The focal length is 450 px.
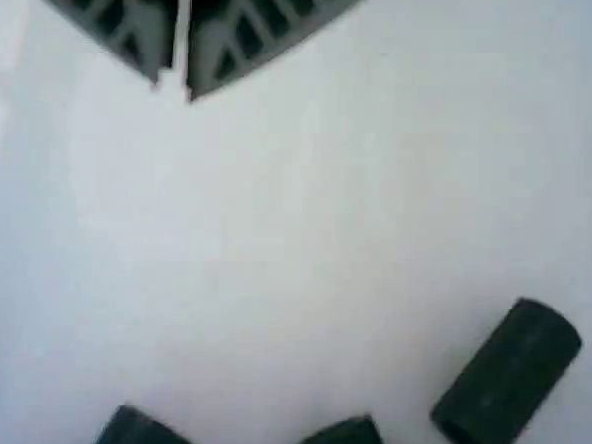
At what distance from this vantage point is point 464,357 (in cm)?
24.2

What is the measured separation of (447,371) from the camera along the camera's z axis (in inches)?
9.60

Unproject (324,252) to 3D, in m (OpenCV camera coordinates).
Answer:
(0.015, 0.016, 0.242)

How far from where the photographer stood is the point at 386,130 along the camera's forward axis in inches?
9.17

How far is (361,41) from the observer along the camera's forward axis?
23.2 centimetres

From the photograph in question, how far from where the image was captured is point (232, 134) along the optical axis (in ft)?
0.789

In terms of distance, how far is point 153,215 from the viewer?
24.9 cm

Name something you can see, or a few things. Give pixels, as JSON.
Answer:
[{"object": "sleeve", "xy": [504, 379]}]

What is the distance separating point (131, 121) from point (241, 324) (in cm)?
12.5

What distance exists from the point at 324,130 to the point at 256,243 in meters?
0.070

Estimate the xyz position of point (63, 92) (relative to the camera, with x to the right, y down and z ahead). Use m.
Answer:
(-0.124, -0.069, 0.247)

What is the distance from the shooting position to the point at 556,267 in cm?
23.2

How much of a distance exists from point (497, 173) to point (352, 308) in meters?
0.103

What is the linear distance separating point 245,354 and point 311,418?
0.052m

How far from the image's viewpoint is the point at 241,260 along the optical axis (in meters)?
0.247
